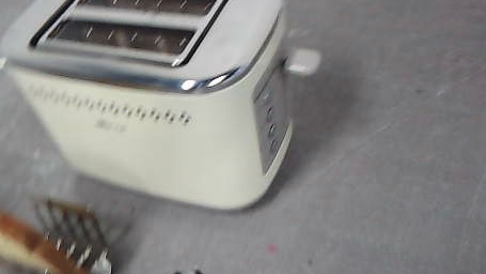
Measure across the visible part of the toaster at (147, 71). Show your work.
True size ≈ 27.6 cm
Endpoints: (2, 38), (290, 105)
Size in pixels = sqrt((290 - 2)^2 + (105 - 38)^2) = 296 px
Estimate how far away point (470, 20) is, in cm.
59.7
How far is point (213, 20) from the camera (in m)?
0.397
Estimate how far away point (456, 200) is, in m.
0.454
